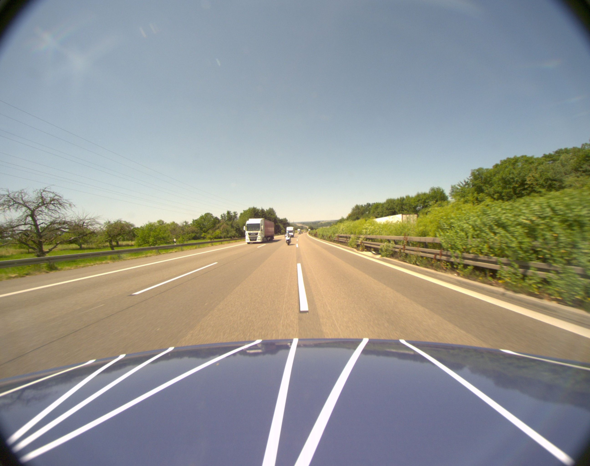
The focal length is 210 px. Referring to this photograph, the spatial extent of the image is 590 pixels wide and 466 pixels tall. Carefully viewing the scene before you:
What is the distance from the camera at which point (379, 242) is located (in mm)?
13906

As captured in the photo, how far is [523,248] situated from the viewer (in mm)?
4450

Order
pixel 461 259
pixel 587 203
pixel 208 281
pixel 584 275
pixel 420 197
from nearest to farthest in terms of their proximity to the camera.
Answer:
1. pixel 584 275
2. pixel 587 203
3. pixel 461 259
4. pixel 208 281
5. pixel 420 197

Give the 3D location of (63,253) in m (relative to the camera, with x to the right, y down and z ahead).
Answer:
(-42.92, 3.32, 38.19)

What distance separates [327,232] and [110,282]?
26064 millimetres

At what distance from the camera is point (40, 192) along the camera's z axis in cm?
2336

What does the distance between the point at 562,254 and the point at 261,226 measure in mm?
29942

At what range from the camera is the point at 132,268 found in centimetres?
1148

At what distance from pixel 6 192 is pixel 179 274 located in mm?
30051

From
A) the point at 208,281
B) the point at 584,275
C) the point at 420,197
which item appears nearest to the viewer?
the point at 584,275

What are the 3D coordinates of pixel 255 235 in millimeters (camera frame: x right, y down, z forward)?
(-6298, 27, 31735)

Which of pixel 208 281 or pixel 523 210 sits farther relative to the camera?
pixel 208 281

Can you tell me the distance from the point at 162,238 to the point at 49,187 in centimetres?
2145

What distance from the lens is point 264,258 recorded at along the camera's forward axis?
43.9ft

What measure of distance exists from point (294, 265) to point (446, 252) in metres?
6.34

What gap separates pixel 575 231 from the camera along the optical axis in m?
3.66

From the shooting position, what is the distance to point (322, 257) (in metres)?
13.4

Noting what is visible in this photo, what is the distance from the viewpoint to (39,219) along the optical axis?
2576 cm

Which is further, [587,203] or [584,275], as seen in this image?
[587,203]

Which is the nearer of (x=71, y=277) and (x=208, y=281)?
(x=208, y=281)

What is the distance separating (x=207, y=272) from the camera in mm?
9158

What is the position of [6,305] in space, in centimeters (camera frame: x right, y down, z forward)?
(-766, 186, 548)

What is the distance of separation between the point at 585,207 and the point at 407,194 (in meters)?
66.8
